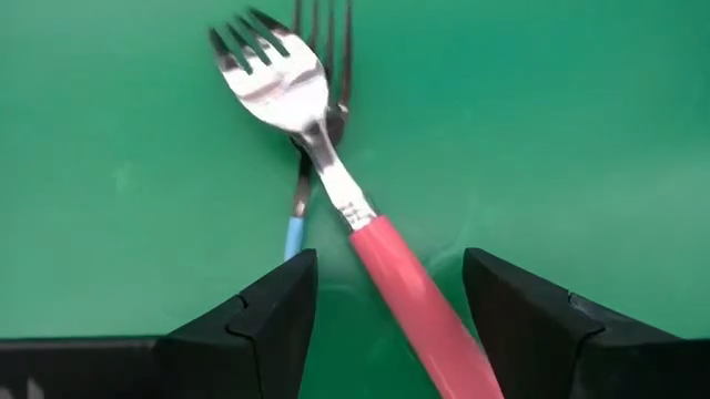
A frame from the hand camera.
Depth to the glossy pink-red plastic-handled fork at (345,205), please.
10.8 cm
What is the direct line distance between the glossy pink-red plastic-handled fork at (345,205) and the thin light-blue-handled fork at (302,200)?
1.5 cm
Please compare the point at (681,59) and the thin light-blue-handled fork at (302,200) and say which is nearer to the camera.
the thin light-blue-handled fork at (302,200)
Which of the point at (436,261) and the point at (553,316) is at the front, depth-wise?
the point at (553,316)
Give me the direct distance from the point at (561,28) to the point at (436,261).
10.6 cm
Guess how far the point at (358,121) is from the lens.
12.5 cm
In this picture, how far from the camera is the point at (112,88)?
12.3 cm
